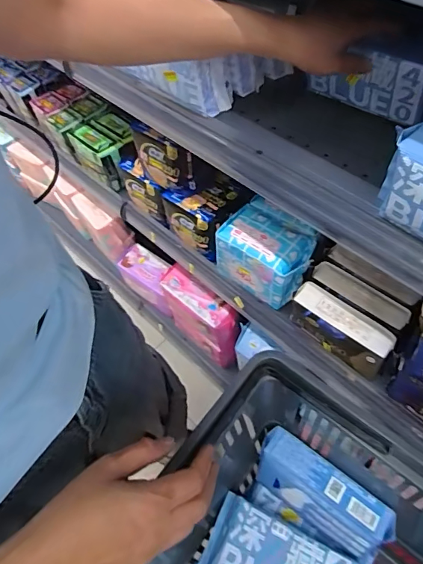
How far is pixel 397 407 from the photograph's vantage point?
1.959ft

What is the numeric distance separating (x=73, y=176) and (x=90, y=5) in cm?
72.5

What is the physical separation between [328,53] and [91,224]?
2.719 feet

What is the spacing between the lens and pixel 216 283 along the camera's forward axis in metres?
0.778

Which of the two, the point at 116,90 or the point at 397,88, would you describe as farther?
the point at 116,90

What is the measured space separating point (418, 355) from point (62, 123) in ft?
2.656

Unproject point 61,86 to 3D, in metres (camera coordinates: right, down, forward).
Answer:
(-0.340, -0.453, 0.948)

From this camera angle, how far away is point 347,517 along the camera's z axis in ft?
1.586

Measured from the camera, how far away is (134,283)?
3.647 feet

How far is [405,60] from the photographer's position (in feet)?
1.240

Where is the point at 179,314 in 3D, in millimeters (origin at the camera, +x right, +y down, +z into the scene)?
(-67, 67, 993)

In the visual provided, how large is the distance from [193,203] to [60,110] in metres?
0.426

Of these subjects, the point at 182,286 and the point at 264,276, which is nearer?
the point at 264,276

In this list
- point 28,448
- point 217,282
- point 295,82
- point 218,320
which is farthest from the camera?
point 218,320

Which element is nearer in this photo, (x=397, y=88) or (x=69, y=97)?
(x=397, y=88)

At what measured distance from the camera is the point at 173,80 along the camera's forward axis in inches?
18.28

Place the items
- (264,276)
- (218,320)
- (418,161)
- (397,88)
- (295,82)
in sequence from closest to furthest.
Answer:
1. (418,161)
2. (397,88)
3. (295,82)
4. (264,276)
5. (218,320)

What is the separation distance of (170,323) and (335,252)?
0.569 metres

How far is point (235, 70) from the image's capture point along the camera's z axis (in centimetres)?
47.3

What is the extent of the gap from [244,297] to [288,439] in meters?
0.263

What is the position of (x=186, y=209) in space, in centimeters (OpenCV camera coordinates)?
(-4.0, -12.7, 70.8)

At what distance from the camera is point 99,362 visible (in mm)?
427

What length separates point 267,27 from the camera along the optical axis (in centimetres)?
34.7
